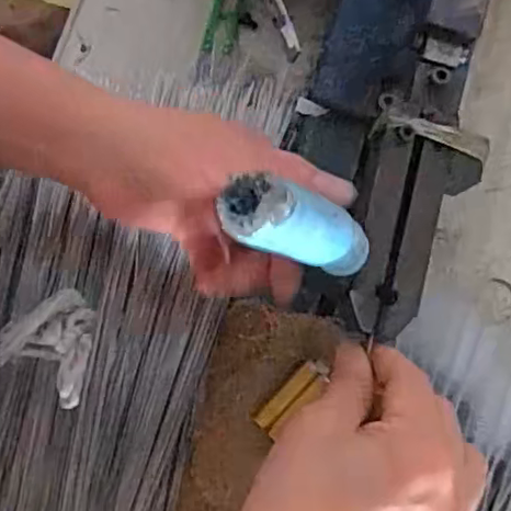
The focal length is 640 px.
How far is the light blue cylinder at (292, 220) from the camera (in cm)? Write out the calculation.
Endpoints: (216, 200), (369, 250)
True span: about 6.2 cm
Apparent span = sqrt((369 - 216)^2 + (250 - 200)^2) = 161 px
Depth = focal length * true span / apparent span = 640 * 6.2 / 161 = 24.6 cm
